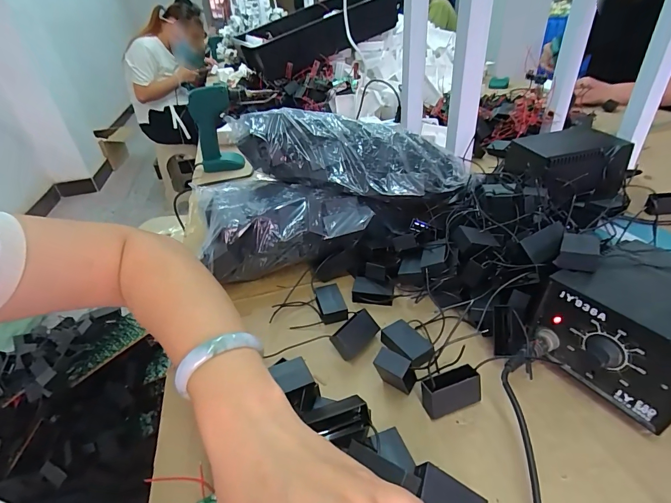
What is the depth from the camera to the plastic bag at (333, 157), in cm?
49.1
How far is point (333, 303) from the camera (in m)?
0.410
